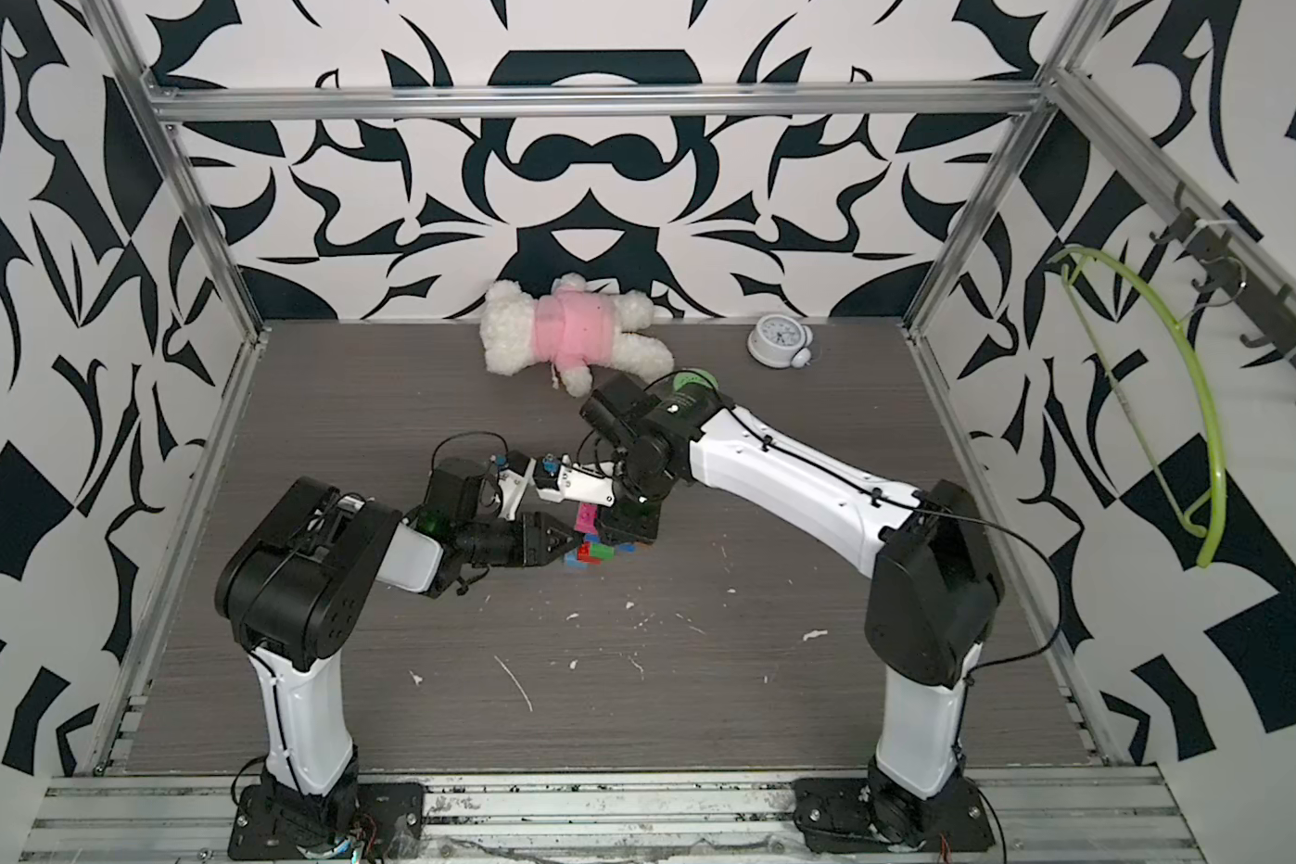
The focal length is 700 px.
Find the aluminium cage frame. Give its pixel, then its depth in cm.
(1101, 862), 73.5 cm
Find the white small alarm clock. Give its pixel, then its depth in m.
(781, 340), 1.160 m
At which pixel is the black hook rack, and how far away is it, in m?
(1294, 344), 0.607 m
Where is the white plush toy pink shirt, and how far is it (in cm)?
(571, 327), 109.8 cm
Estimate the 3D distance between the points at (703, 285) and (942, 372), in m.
0.442
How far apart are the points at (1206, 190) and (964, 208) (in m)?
0.382
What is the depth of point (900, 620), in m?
0.496
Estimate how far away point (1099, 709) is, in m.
0.873
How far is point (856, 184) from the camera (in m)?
1.077
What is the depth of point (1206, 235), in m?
0.701
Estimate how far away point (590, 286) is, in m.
1.213
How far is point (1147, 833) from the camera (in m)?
0.756
